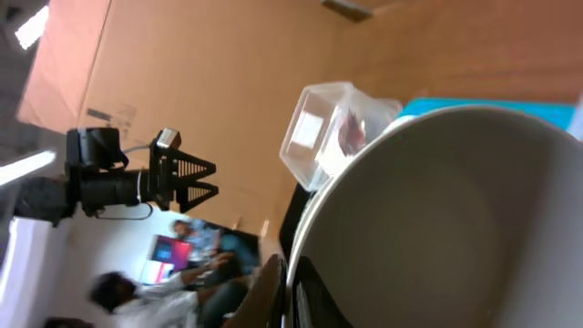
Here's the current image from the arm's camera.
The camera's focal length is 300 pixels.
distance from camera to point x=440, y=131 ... 11.4 cm
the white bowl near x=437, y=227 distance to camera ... 12.6 cm
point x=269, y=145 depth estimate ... 105.1 cm
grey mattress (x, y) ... no grey mattress in view
